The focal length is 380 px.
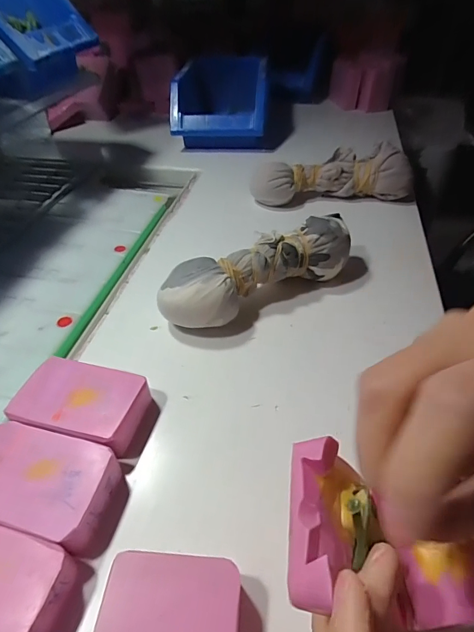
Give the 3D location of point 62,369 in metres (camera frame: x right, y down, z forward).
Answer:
(-0.107, 0.033, 0.233)

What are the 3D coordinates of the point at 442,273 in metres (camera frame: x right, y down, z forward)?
(0.459, -0.096, 0.852)

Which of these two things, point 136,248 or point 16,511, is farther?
point 136,248

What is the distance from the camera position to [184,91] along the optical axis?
603mm

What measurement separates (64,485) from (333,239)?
23.9 centimetres

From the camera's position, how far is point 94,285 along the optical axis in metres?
0.315

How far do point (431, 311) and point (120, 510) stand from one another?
0.243m

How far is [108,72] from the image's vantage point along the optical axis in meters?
0.639

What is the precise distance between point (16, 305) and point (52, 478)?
161mm

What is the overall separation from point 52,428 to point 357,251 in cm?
28.5

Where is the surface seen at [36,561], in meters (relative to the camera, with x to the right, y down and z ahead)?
(-0.084, 0.103, 0.160)

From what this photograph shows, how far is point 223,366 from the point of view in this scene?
261 mm

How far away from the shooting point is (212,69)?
22.95 inches

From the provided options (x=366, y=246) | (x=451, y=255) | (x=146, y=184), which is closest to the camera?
(x=366, y=246)

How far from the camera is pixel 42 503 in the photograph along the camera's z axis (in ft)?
0.578

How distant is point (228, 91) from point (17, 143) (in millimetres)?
333

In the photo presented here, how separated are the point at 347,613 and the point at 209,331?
19.4 cm

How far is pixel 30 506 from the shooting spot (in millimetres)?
176

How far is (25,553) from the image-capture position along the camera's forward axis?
162 millimetres

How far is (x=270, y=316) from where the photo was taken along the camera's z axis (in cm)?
29.3

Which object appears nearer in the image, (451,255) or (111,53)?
(111,53)

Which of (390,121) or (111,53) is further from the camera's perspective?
(111,53)

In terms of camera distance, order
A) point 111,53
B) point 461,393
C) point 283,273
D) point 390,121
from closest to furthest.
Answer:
point 461,393, point 283,273, point 390,121, point 111,53
